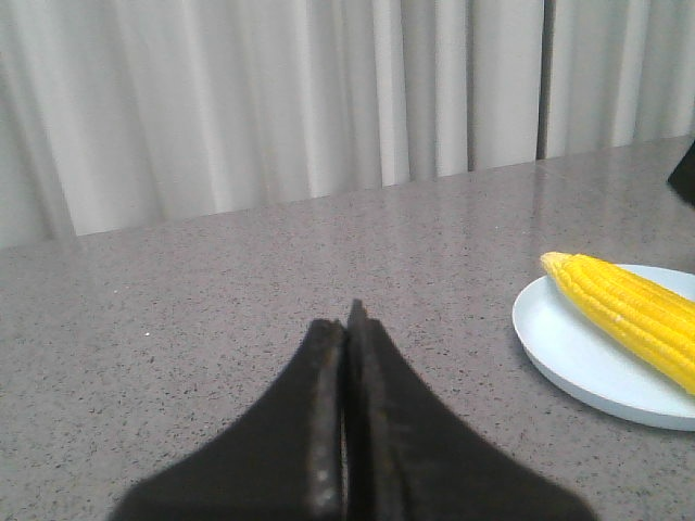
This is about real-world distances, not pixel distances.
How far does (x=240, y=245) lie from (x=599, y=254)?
0.388m

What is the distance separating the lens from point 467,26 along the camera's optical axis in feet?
2.413

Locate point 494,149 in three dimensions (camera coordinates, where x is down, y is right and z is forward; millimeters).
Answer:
(-132, 222, 811)

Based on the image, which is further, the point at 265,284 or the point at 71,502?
the point at 265,284

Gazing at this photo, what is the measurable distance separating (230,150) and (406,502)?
68.6 cm

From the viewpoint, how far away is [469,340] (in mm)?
416

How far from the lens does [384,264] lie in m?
0.549

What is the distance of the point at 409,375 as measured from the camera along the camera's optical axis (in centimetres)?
9.3

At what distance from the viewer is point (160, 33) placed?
649 millimetres

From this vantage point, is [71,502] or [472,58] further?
[472,58]

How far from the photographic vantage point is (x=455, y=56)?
0.735 m

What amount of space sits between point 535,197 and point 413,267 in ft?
0.785

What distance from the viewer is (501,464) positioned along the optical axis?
0.067 metres

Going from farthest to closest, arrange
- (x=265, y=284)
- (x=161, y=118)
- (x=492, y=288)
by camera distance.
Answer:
1. (x=161, y=118)
2. (x=265, y=284)
3. (x=492, y=288)

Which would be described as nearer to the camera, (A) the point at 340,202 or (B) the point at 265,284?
(B) the point at 265,284

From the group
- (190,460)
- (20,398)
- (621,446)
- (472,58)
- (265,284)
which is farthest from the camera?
(472,58)

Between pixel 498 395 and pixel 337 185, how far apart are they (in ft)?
1.509

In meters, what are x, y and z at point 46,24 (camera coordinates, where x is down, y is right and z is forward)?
(-0.239, -0.341, 0.606)

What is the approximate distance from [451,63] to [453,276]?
0.360 meters

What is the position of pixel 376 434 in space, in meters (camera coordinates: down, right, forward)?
(0.029, 0.004, 0.078)

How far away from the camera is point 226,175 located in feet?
2.360

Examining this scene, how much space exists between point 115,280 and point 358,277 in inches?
10.39

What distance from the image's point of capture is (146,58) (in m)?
0.663
